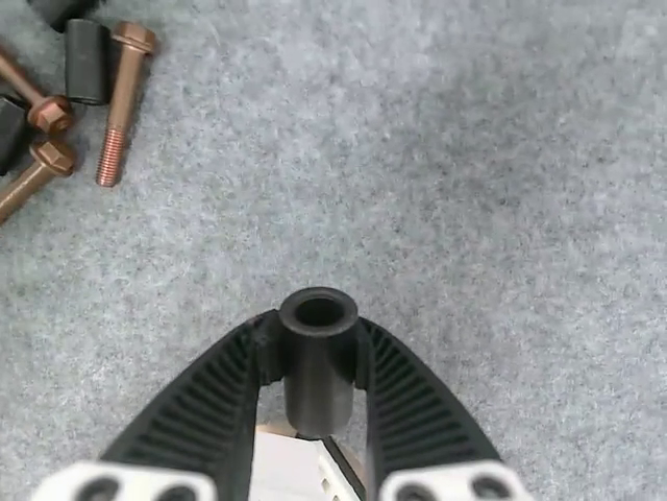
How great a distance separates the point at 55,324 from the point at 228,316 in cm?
8.7

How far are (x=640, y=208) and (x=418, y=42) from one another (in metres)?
0.147

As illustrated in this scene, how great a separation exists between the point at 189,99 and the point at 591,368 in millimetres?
257

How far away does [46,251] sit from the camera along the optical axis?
235 mm

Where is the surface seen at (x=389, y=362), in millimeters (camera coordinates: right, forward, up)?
(11, 110, -26)

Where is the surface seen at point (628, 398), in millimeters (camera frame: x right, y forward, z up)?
(162, 267, -83)

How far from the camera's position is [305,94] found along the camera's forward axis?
0.233 metres

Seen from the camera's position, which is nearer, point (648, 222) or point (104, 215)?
point (104, 215)

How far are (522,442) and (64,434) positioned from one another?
0.815ft

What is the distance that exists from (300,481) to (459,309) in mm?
123

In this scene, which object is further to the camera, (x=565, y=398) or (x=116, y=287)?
(x=565, y=398)

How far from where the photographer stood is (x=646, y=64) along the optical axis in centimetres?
24.2

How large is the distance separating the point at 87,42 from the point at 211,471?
20.5 centimetres

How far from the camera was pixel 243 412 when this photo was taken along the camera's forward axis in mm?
94

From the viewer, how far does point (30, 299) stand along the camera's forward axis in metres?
0.237

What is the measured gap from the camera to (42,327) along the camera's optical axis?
0.785 feet

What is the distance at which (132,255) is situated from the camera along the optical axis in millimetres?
237

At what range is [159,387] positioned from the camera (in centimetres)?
24.7

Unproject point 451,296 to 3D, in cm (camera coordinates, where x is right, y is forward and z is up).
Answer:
(5.8, 25.2, -2.5)

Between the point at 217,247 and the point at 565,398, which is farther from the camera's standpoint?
the point at 565,398

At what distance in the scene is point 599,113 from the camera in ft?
0.801
